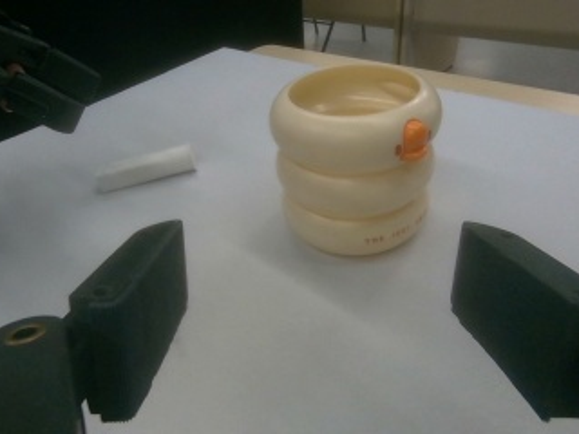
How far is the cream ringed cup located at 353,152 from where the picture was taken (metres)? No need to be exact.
~0.21 metres

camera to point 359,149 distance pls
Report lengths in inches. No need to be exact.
~8 inches

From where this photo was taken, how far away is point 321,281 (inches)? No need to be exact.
~10 inches

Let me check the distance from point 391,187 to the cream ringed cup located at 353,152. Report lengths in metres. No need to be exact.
~0.03 metres

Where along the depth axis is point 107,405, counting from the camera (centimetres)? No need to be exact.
~7 centimetres

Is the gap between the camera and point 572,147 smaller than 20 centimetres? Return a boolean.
false

